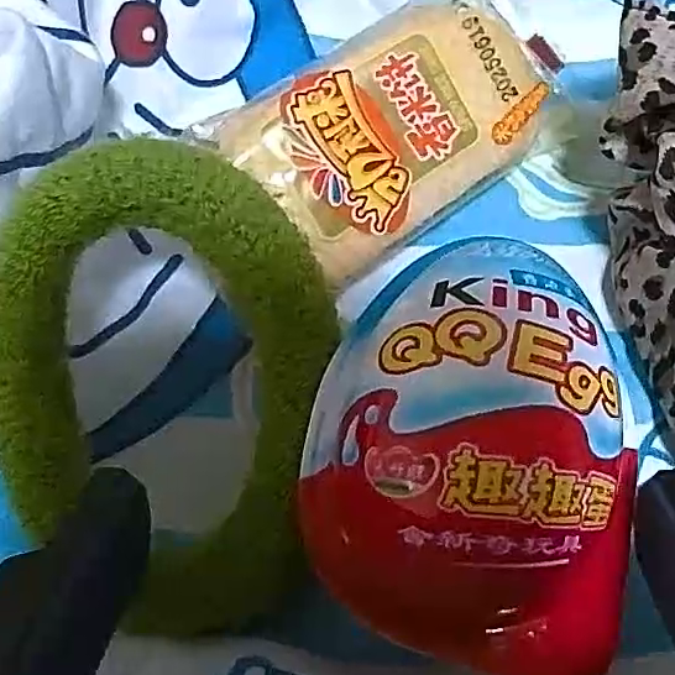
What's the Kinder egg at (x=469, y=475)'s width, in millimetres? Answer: 48 mm
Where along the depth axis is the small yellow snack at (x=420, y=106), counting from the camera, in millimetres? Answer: 154 mm
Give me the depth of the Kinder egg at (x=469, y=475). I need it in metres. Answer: 0.097 m
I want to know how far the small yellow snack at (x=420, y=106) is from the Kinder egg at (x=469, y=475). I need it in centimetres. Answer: 8.3 cm
